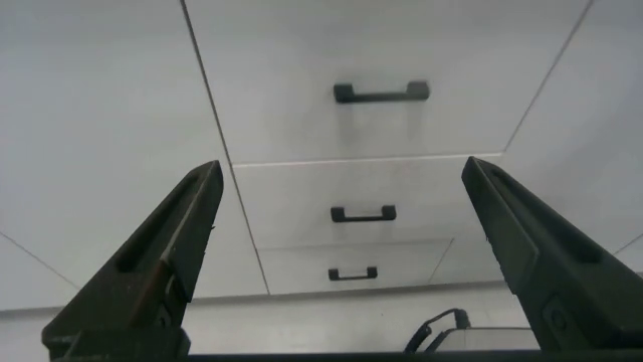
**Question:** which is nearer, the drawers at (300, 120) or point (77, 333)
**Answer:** point (77, 333)

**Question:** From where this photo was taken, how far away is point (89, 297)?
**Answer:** 7.3 cm

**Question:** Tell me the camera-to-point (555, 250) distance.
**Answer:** 8.5 cm

